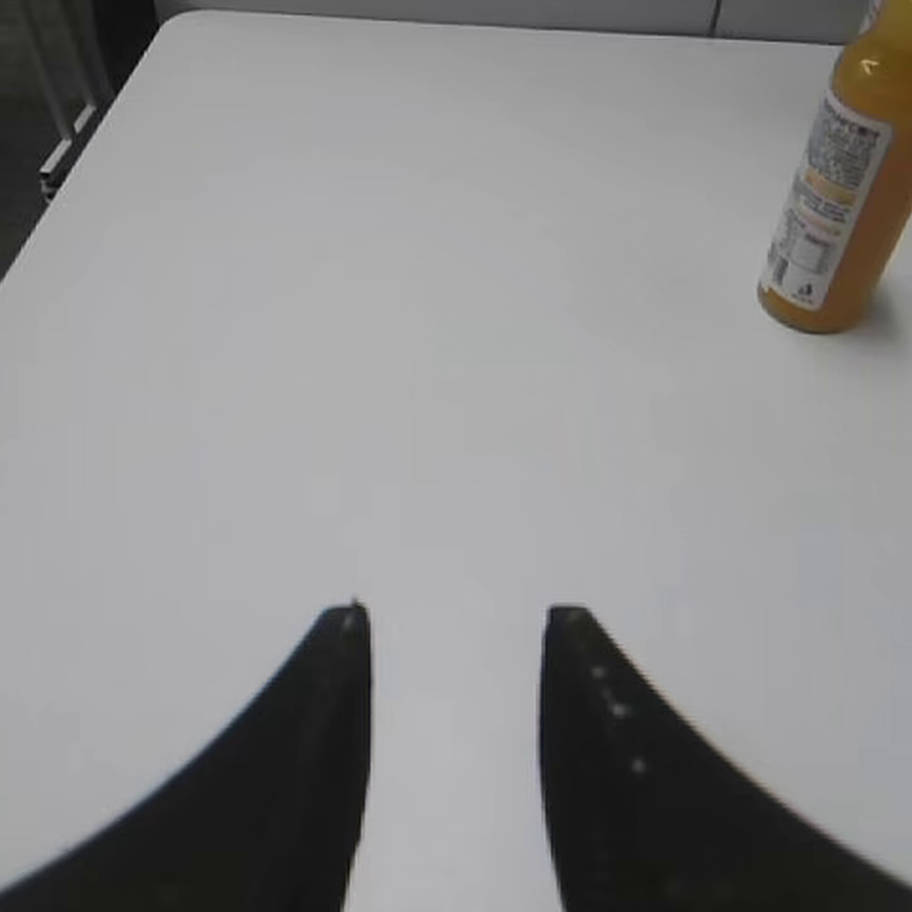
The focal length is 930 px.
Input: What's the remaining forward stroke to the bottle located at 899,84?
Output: Close to 29.8 cm.
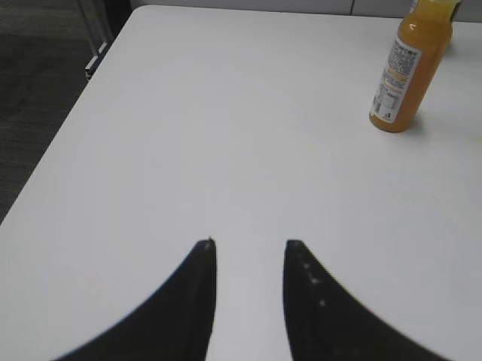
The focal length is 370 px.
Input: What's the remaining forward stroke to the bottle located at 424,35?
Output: Close to 29.9 cm.
